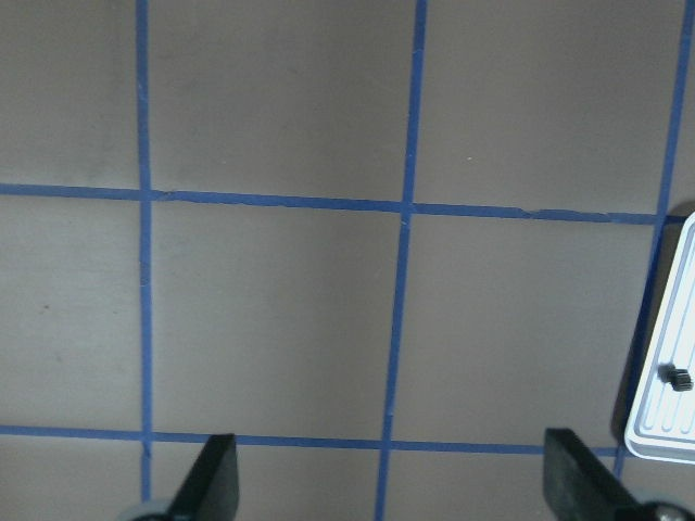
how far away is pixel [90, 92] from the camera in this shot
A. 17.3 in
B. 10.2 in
A
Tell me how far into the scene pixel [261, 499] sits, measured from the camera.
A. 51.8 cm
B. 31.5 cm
A
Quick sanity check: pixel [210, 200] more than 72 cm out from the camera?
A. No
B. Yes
A
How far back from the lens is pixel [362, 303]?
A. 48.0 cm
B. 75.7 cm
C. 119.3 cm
A
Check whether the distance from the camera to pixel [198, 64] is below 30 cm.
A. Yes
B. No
B
